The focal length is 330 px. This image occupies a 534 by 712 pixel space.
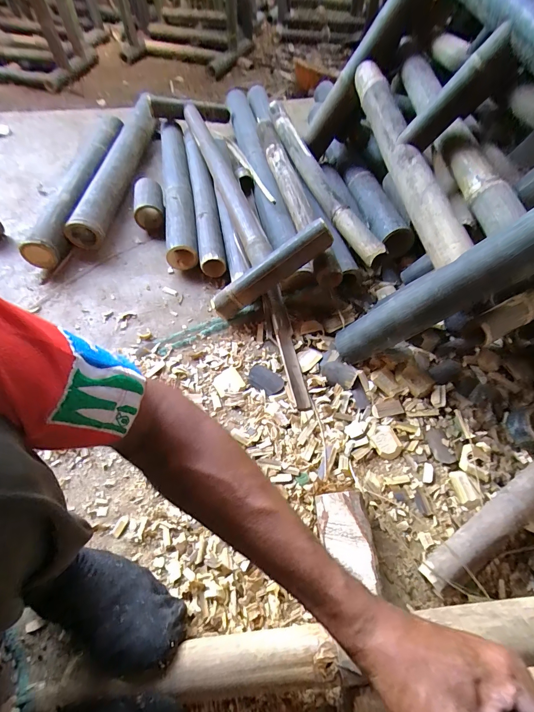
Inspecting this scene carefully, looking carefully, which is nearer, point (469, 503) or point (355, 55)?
point (469, 503)

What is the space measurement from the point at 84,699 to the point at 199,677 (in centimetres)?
12.6

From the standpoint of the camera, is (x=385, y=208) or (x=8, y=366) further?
(x=385, y=208)

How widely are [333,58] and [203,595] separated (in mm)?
2622

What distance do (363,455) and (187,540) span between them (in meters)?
0.299

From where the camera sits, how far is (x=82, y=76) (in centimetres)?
166.0

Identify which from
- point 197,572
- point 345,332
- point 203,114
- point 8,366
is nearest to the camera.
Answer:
point 8,366

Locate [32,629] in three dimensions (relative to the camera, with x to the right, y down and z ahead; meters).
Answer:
(-0.297, 0.347, 0.413)

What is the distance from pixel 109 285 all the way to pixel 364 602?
0.755 meters

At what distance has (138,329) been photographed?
2.240ft

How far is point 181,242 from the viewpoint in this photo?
737 millimetres

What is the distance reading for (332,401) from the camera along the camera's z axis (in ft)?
1.901

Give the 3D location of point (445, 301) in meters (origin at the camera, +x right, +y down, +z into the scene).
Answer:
(0.263, -0.080, 0.481)

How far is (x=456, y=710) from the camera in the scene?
0.188 m

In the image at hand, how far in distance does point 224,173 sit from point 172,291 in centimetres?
30.5

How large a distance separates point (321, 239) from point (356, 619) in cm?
53.0

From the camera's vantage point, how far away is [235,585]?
0.437 m

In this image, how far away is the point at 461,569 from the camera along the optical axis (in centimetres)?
41.7

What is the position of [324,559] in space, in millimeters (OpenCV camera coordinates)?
(44, 154, 246)

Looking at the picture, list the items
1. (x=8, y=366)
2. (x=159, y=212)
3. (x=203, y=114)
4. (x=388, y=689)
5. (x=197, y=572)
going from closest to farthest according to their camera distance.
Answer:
(x=8, y=366), (x=388, y=689), (x=197, y=572), (x=159, y=212), (x=203, y=114)

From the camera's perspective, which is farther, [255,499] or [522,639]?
[522,639]

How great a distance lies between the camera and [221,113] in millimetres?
1030

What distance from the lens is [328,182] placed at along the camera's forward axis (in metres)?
0.751
